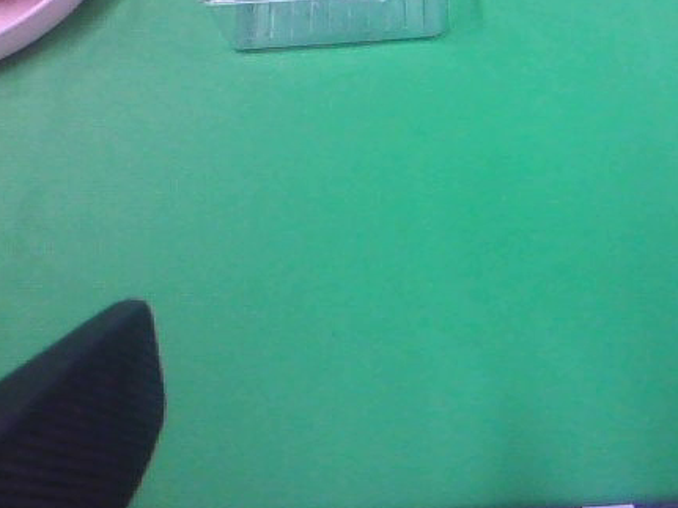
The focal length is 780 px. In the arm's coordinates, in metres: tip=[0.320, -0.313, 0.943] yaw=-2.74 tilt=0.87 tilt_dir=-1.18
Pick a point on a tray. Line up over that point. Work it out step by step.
Tray: at (327, 8)
Where the gripper would land: (422, 488)
Error right in the picture ~ -0.051 m
Error up in the picture ~ 0.229 m
Picture right, in the arm's axes = (cos(yaw), sin(yaw)) = (cos(-2.74), sin(-2.74)) = (-0.920, -0.391)
Picture up, in the arm's axes = (-sin(yaw), cos(yaw)) = (0.391, -0.920)
Move = error right * picture right + error up * picture up = -0.051 * (-0.920, -0.391) + 0.229 * (0.391, -0.920) = (0.136, -0.191) m
Target = tip + move = (0.320, -0.313) + (0.136, -0.191) = (0.456, -0.504) m
Length of the move = sqrt(0.136**2 + (-0.191)**2) = 0.234 m
Lined up to begin with (within 0.02 m)? 0.234 >= 0.02, so no
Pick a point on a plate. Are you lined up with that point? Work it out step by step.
Plate: at (38, 2)
Where the gripper would land: (422, 488)
Error right in the picture ~ -0.219 m
Error up in the picture ~ 0.256 m
Picture right, in the arm's axes = (cos(yaw), sin(yaw)) = (cos(-2.74), sin(-2.74)) = (-0.920, -0.391)
Picture up, in the arm's axes = (-sin(yaw), cos(yaw)) = (0.391, -0.920)
Move = error right * picture right + error up * picture up = -0.219 * (-0.920, -0.391) + 0.256 * (0.391, -0.920) = (0.302, -0.150) m
Target = tip + move = (0.320, -0.313) + (0.302, -0.150) = (0.622, -0.463) m
Length of the move = sqrt(0.302**2 + (-0.150)**2) = 0.337 m
Lined up (within 0.02 m)? 0.337 >= 0.02, so no
